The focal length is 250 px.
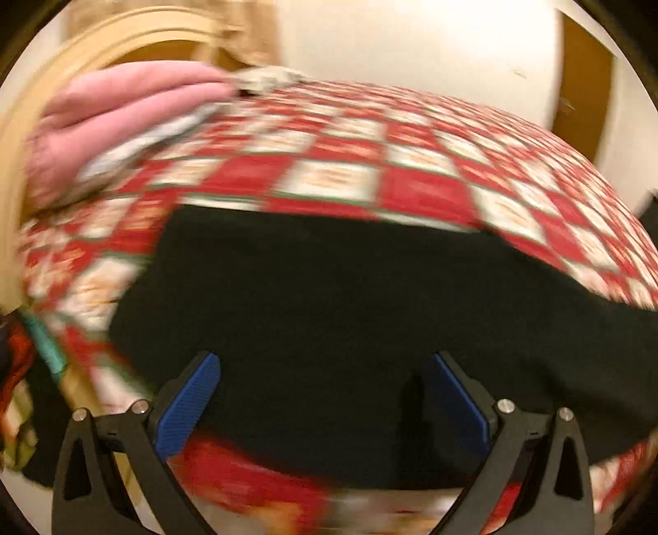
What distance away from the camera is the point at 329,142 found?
1.030 feet

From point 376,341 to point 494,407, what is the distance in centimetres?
7.3

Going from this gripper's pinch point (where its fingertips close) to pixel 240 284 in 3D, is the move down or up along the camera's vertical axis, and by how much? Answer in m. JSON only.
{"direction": "up", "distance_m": 0.033}

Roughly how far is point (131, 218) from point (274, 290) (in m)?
0.221

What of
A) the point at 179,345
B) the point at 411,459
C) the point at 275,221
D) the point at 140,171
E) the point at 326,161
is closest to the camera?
the point at 411,459

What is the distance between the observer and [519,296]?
0.427 ft

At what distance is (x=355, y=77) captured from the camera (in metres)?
1.541

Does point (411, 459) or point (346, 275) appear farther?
point (346, 275)

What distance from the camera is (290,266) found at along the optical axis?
0.151 metres

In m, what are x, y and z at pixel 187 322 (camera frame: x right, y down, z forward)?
(-0.079, 0.025, 0.131)

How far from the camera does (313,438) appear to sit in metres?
0.105

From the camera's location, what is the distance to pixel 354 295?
141mm

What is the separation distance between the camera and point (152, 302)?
0.140m

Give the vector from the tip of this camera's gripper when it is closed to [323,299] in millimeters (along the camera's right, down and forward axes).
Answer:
(1, -24, 9)

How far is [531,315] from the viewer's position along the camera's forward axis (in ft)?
0.399

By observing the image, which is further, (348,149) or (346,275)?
(348,149)

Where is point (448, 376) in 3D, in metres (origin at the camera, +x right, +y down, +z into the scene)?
(0.051, 0.039, 0.087)

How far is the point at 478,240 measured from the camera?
6.28 inches

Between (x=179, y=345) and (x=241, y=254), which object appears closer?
(x=179, y=345)

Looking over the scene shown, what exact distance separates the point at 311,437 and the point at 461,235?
0.533 ft

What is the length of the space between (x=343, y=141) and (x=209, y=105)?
1.427ft

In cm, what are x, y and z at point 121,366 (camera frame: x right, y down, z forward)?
(-12.9, 5.5, 11.7)

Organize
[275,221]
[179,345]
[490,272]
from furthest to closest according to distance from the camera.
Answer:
[275,221]
[490,272]
[179,345]

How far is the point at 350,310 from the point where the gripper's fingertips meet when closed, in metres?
0.025

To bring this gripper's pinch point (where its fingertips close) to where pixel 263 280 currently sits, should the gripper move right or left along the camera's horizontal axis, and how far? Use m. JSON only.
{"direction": "left", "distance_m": 0.034}

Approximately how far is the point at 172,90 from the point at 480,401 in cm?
67.1

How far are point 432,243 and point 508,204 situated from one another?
0.163m
